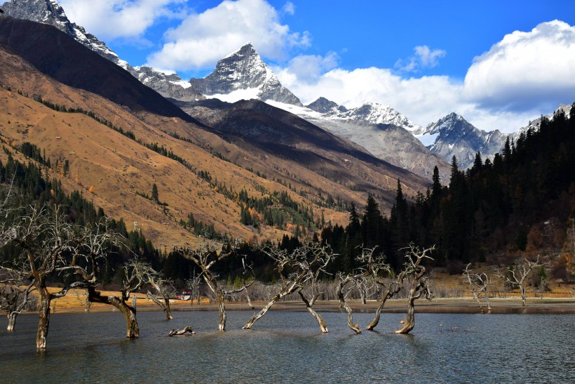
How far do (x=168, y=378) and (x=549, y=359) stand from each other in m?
31.8

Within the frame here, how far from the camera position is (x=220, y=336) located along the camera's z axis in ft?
240

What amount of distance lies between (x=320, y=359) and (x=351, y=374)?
7576mm

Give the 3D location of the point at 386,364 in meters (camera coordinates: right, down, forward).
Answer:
(8.33, 14.58, 48.91)

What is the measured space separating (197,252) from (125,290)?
36.9 ft

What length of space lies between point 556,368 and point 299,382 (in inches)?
807

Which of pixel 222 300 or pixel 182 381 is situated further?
pixel 222 300

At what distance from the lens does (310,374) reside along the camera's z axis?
45312mm

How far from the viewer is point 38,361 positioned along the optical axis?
174 feet

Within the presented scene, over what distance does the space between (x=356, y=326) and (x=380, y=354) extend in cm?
1744

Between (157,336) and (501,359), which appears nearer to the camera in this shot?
(501,359)

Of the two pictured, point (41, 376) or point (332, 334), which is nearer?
point (41, 376)

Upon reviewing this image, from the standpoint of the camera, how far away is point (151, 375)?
1801 inches

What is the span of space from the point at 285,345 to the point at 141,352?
15.4 metres

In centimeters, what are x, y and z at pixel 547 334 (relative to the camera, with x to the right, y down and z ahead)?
(2943, 1613, 6556)

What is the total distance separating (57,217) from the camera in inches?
2253

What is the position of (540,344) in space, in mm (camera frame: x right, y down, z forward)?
(25403, 15291, 58156)

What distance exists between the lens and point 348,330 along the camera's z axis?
3046 inches

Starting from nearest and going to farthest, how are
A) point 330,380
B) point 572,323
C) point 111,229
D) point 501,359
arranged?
point 330,380, point 501,359, point 111,229, point 572,323

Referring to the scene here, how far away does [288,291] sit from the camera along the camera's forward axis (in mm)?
72125

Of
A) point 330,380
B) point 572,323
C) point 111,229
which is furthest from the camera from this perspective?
point 572,323

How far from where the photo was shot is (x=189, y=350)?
197ft

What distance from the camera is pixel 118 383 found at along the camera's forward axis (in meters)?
42.7
